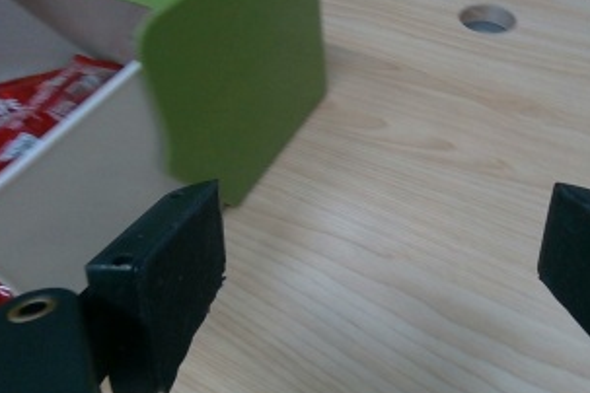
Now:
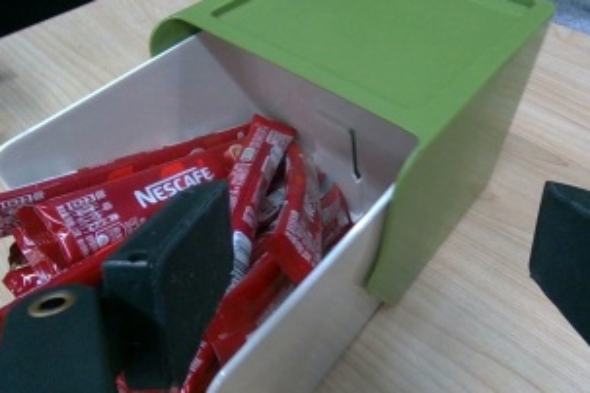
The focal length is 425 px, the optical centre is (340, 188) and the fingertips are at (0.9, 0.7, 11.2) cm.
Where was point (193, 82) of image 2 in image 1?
out of view
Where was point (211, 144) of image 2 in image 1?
[25, 82]
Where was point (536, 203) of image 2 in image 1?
[370, 104]
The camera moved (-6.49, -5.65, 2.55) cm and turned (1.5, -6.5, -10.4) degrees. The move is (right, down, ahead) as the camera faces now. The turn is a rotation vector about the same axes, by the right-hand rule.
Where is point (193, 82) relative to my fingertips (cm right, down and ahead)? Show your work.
In image 1: out of view, so can't triangulate
Estimated depth ≈ 21.9 cm
Right of the camera = (x − centre x) × depth / focal length = (193 − 340) × 21.9 / 425 = -7.6 cm
Down from the camera = (y − centre y) × depth / focal length = (82 − 188) × 21.9 / 425 = -5.5 cm
From the fingertips = (right, down, depth) − fingertips = (-7.6, -5.5, 21.9) − (0.9, 0.7, 11.2) = (-8.5, -6.2, 10.7) cm
Would the fingertips close on that exact spot? no
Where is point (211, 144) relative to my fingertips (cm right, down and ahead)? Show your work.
In image 1: (25, 82)
Lens distortion: small
Without the rotation = (25, 82) rotated by (-1.5, 6.5, 10.4) degrees = (117, 54)
Shift in x = 117 − 211 = -94 px
Pixels from centre = 117 − 340 = -223 px
Depth = (focal length × move right − pixels from centre × move ahead) / shift = (425 × (-6.49) − (-223) × 2.55) / (-94) = (-2758.25 − (-568.65)) / (-94) = -2189.6 / (-94) = 23.3 cm
Right of the camera = (x − centre x) × depth / focal length = (211 − 340) × 23.3 / 425 = -7.1 cm
Down from the camera = (y − centre y) × depth / focal length = (144 − 188) × 23.3 / 425 = -2.4 cm
From the fingertips = (right, down, depth) − fingertips = (-7.1, -2.4, 23.3) − (0.9, 0.7, 11.2) = (-8.0, -3.1, 12.1) cm
Would the fingertips close on that exact spot? no
